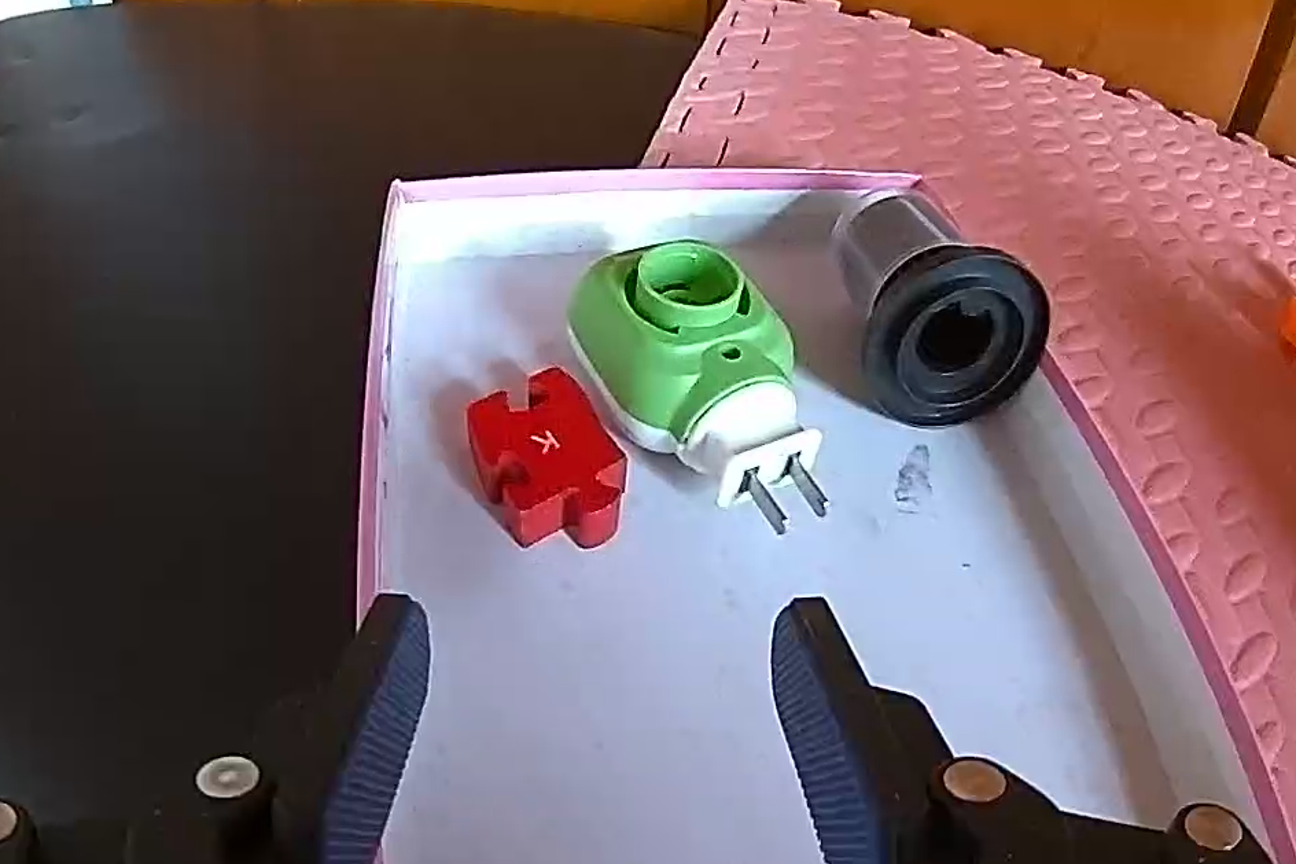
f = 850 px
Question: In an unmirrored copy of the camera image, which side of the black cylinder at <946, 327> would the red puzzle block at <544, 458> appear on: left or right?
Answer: left

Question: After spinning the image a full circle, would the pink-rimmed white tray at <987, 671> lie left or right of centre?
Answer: right

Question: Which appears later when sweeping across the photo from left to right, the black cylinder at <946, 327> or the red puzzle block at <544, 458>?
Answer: the black cylinder

